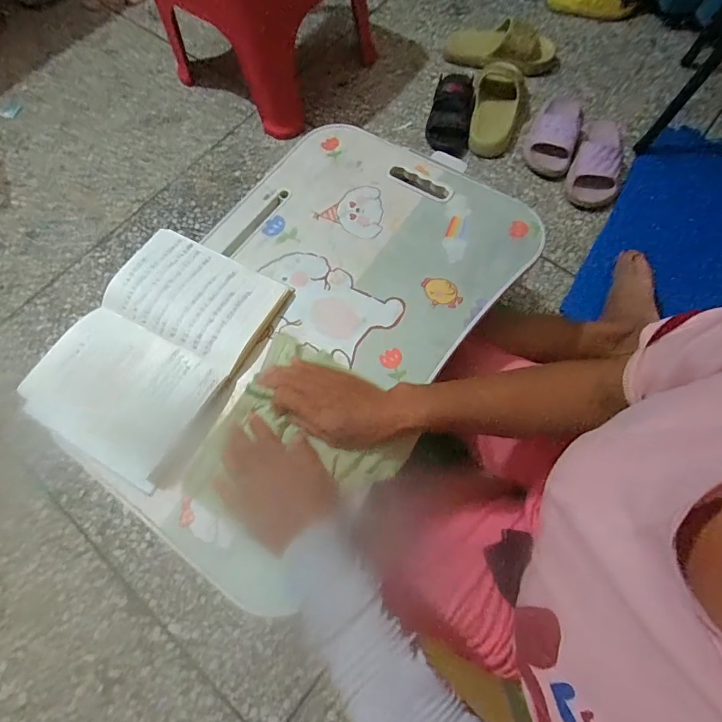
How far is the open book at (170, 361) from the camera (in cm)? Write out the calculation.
Edge pixels: (215, 251), (78, 450)
Physical size: about 29.6 cm
Size in the image = sqrt((215 - 78)^2 + (450 - 251)^2) = 242 px
Focal length: about 420 px
Depth = focal length * physical size / size in the image = 420 * 29.6 / 242 = 51.4 cm
